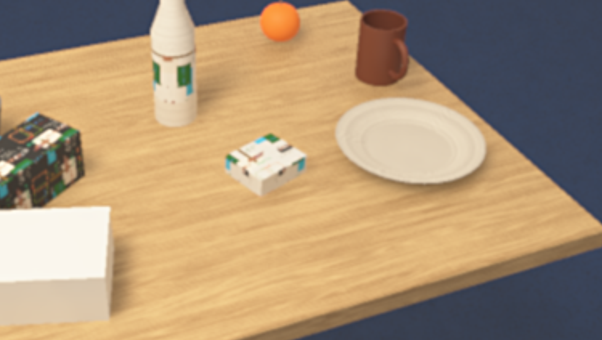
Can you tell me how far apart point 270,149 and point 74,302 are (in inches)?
13.71

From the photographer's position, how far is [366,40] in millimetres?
1276

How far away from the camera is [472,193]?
111.6cm

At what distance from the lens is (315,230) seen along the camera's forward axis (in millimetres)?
1041

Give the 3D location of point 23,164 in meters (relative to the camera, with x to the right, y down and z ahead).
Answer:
(-0.329, -0.006, 0.991)

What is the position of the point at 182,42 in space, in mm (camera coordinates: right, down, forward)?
(-158, -170, 1121)

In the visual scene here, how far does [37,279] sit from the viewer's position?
2.810 feet

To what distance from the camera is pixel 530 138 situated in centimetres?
267.2

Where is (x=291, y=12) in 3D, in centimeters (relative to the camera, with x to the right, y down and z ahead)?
(-1.5, -25.7, 137.9)

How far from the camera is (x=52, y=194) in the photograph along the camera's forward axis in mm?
1049

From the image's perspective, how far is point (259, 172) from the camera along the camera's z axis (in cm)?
107.9

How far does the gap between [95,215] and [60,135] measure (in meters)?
0.156

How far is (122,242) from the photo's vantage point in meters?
1.002

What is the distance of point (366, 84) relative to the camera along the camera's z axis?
131.6 centimetres
